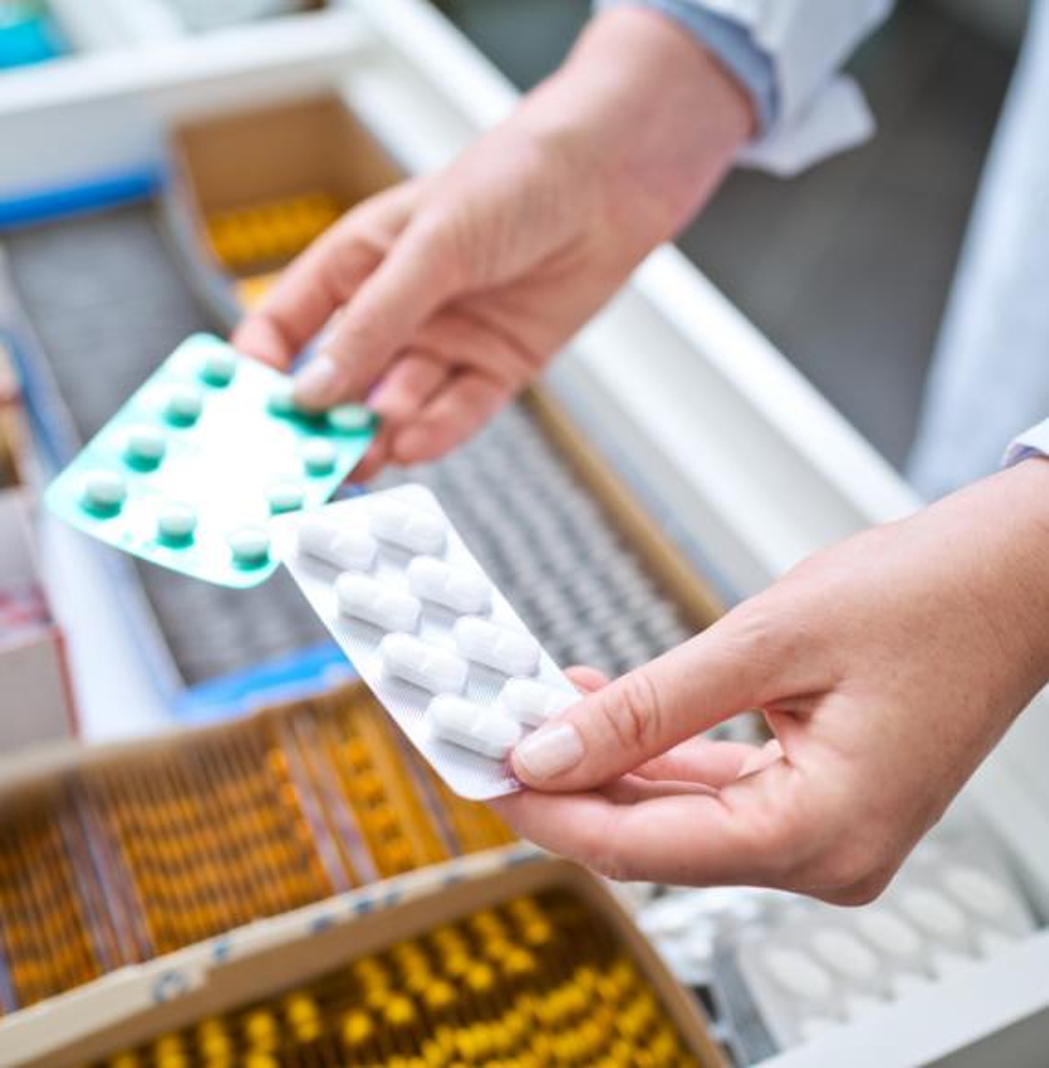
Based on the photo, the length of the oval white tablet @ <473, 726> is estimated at 20mm.
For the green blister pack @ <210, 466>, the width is 60mm.
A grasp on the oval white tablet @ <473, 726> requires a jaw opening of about 9mm.
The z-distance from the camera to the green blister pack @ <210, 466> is 496mm.
